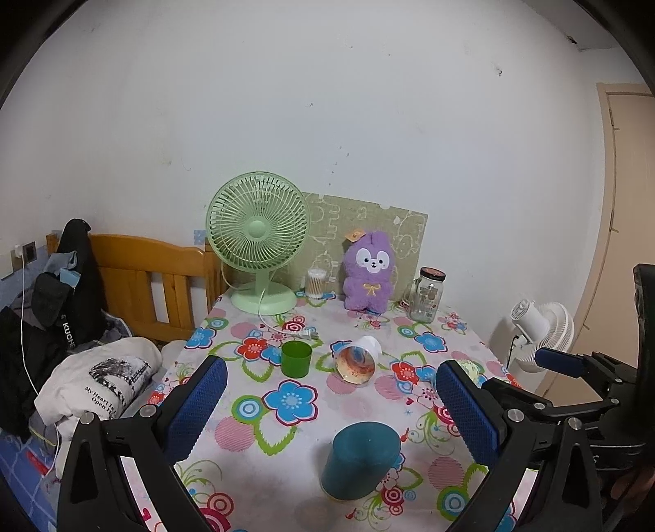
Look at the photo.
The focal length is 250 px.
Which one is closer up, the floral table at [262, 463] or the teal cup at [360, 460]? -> the teal cup
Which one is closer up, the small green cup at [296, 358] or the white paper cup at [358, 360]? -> the small green cup
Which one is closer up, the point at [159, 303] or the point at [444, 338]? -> the point at [444, 338]
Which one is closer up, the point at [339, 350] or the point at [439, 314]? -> the point at [339, 350]
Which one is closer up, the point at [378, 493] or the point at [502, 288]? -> the point at [378, 493]
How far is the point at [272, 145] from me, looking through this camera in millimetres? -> 600 mm
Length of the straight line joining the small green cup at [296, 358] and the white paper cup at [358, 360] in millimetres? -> 140 mm
